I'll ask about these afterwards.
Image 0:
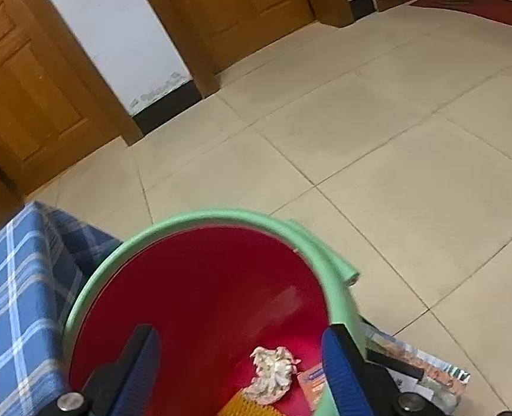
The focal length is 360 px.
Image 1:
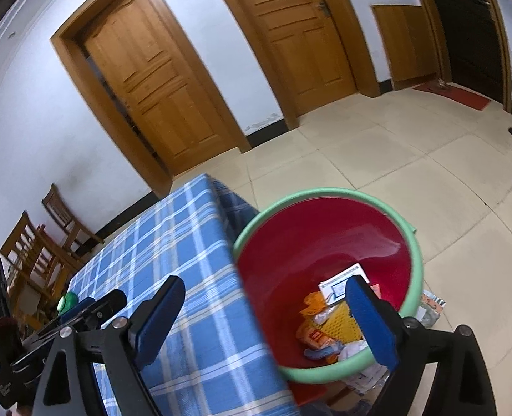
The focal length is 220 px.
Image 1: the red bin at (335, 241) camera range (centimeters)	35.0
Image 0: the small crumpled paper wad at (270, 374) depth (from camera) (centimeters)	39.5
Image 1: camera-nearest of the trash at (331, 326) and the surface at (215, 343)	surface at (215, 343)
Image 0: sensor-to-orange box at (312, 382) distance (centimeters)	35.4
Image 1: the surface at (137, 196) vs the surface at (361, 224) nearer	surface at (361, 224)
